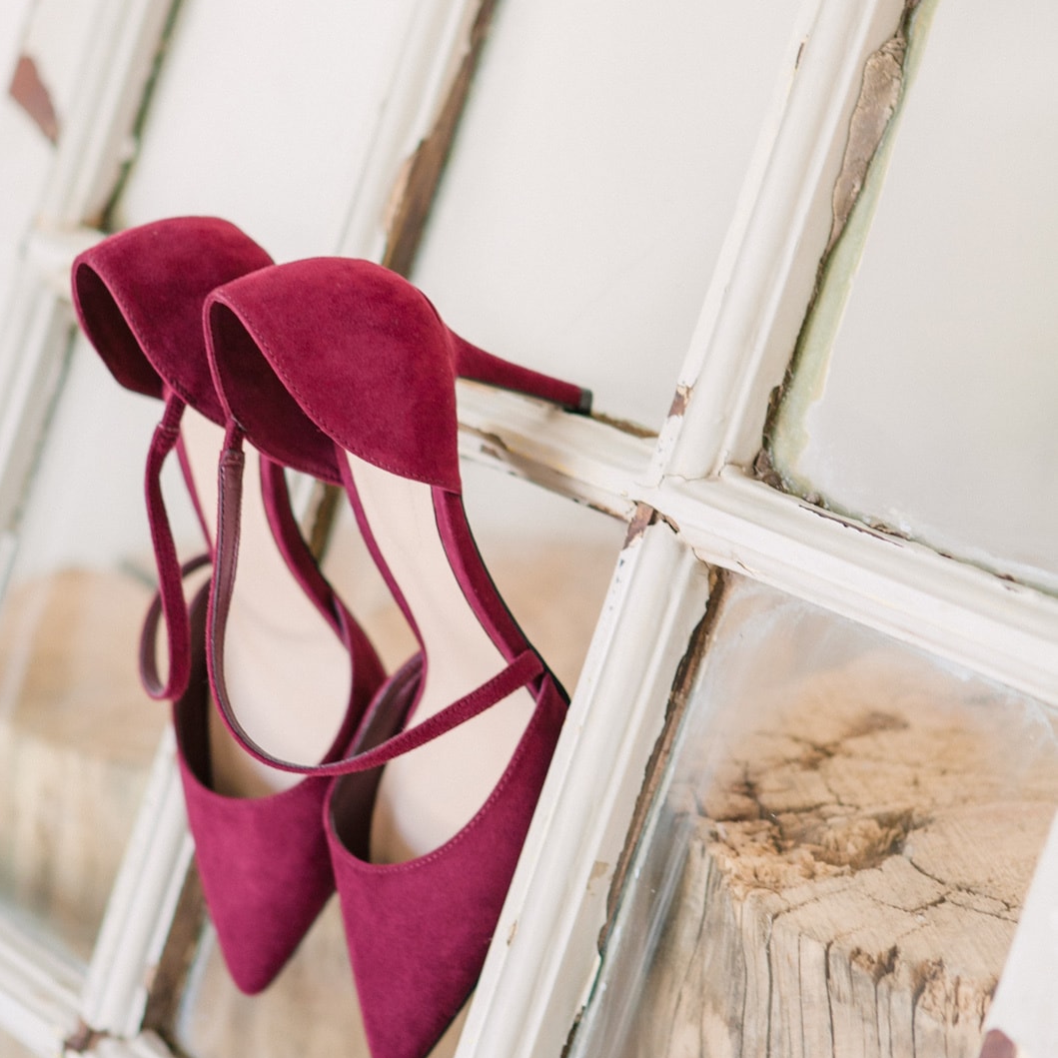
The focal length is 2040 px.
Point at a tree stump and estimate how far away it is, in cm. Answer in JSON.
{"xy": [46, 846], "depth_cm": 73.2}
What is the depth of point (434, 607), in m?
0.612
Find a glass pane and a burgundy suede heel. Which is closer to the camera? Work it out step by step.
Glass pane: pixel (317, 984), depth ≈ 66.3 cm
Burgundy suede heel: pixel (399, 424), depth ≈ 55.3 cm
Compare the depths: 55.3 < 66.3
Closer: burgundy suede heel
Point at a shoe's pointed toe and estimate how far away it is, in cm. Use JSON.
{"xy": [432, 900], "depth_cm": 58.6}
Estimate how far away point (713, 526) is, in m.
0.555
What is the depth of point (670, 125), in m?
0.611
